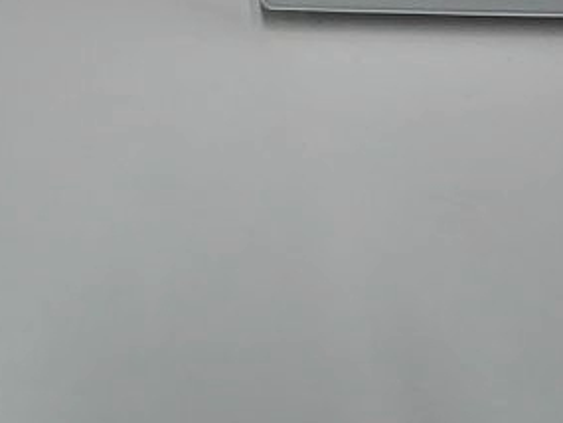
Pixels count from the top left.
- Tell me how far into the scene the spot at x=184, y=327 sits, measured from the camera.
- 422 mm
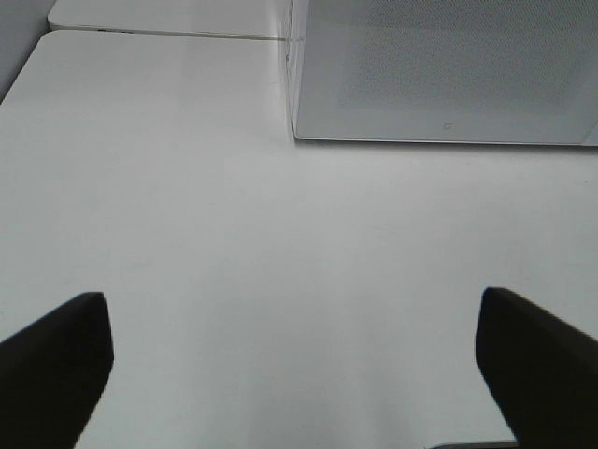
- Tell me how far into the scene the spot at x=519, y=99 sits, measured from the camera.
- 502 mm
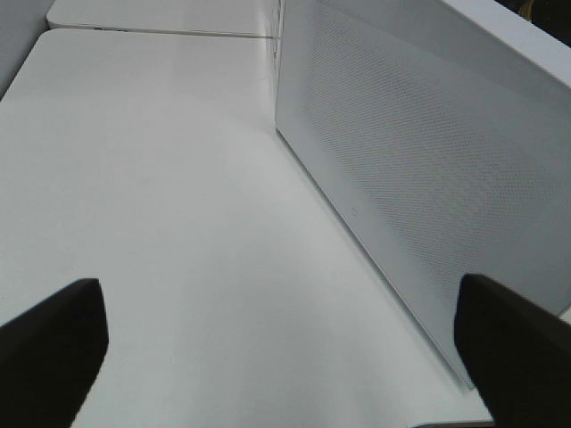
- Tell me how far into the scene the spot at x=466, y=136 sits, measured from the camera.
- 284 mm
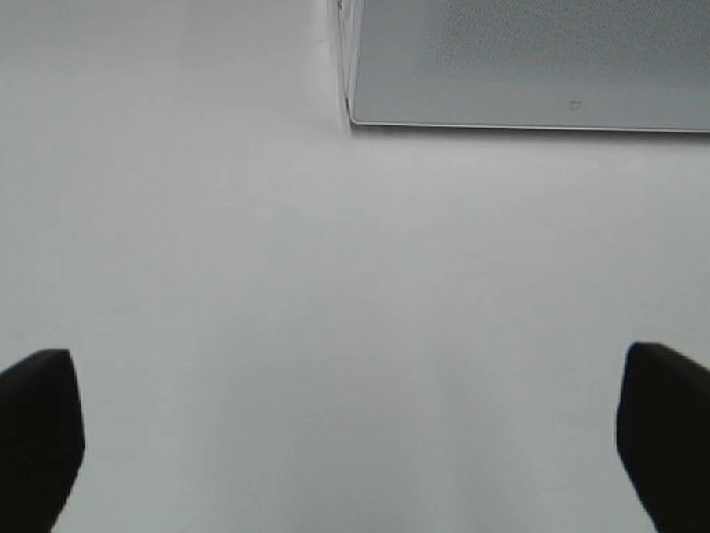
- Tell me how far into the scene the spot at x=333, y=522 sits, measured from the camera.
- 361 mm
